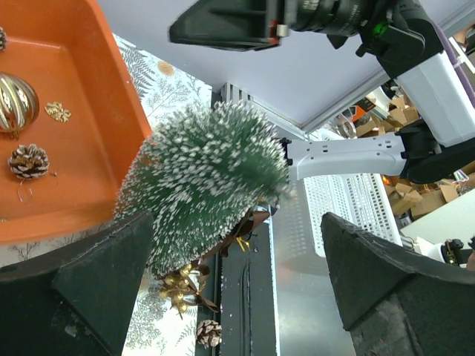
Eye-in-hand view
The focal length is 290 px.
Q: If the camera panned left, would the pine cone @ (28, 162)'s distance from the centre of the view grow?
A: No
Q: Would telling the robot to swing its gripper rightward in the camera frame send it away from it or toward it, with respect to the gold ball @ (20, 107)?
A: Away from it
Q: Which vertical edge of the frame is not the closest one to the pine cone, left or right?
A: Right
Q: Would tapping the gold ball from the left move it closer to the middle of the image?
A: Yes
